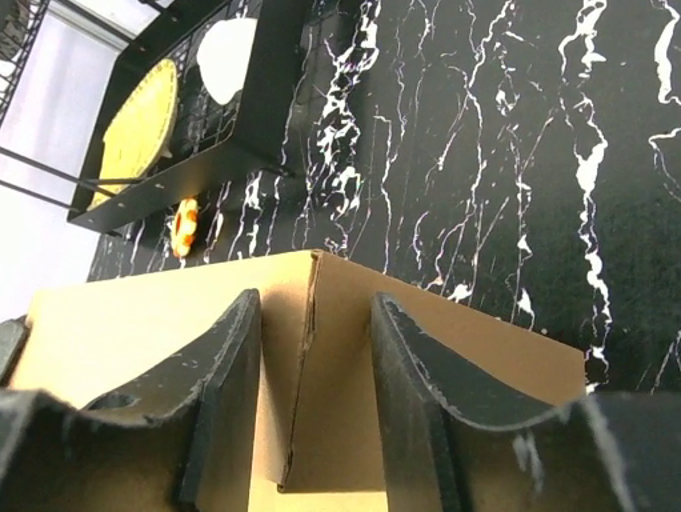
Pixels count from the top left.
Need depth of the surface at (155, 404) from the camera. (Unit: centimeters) Approximately 7.3 cm
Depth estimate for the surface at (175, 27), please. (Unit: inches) Approximately 27.5 in
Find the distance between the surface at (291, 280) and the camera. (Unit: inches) Approximately 5.6 in
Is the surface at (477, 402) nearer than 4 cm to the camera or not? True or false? False
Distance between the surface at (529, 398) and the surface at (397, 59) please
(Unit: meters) Approximately 0.386 m
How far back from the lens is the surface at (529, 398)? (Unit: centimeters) Approximately 7.8 cm
